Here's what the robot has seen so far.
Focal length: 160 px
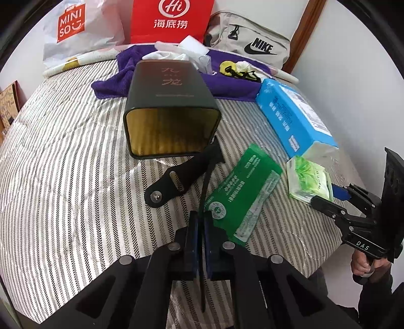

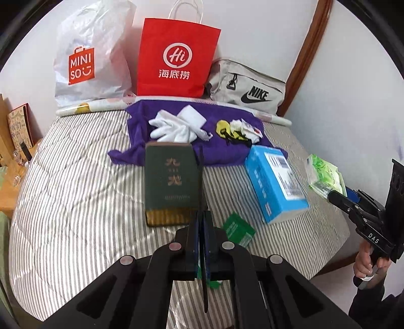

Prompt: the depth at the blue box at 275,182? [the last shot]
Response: 258 mm.

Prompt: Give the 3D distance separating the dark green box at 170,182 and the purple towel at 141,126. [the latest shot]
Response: 169 mm.

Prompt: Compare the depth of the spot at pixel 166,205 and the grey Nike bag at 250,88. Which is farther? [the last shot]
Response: The grey Nike bag at 250,88.

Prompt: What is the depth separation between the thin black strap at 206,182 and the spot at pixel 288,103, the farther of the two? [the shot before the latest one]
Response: 44 mm.

